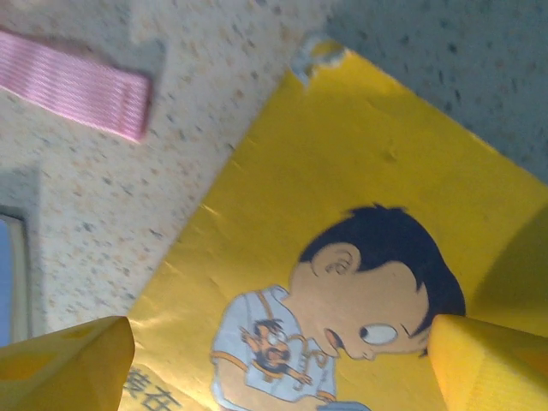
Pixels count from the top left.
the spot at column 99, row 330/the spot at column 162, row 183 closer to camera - the spot at column 99, row 330
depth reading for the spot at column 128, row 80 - 5.4 inches
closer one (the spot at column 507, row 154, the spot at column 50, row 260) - the spot at column 507, row 154
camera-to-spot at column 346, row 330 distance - 4.2 inches
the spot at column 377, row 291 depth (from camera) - 4.0 inches
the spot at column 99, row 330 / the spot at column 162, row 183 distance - 2.8 inches
